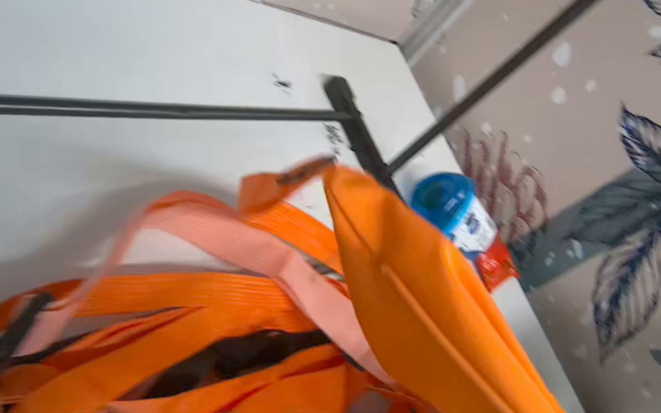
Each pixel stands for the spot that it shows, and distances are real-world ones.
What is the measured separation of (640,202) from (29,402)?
71.3 centimetres

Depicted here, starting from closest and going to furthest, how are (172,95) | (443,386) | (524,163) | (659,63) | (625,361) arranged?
1. (443,386)
2. (172,95)
3. (659,63)
4. (625,361)
5. (524,163)

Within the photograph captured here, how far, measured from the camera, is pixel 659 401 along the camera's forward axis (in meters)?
0.63

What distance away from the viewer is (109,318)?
0.35 metres

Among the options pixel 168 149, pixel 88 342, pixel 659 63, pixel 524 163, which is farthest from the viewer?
pixel 524 163

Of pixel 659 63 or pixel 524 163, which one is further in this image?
pixel 524 163

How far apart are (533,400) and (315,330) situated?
0.28 meters

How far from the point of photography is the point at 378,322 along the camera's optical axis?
0.21 m

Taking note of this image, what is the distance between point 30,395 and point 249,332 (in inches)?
6.50

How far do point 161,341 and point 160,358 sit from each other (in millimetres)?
14

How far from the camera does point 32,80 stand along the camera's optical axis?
1.353 ft

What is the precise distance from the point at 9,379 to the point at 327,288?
0.766ft

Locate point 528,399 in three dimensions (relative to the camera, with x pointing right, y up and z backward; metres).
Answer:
(0.080, -0.073, -0.177)

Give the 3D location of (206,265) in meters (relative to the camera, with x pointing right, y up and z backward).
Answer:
(-0.107, -0.049, -0.422)

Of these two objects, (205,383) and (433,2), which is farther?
(433,2)

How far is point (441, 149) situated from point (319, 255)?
1.373 feet

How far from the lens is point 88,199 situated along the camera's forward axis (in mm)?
391

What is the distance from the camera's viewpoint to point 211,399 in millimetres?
334

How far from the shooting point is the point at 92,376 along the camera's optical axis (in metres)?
0.28

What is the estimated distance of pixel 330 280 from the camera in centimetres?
44.4

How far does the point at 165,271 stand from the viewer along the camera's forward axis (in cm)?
39.9

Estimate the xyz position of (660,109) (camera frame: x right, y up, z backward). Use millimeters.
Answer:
(464, 127, -587)

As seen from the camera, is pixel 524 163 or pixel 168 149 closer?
pixel 168 149
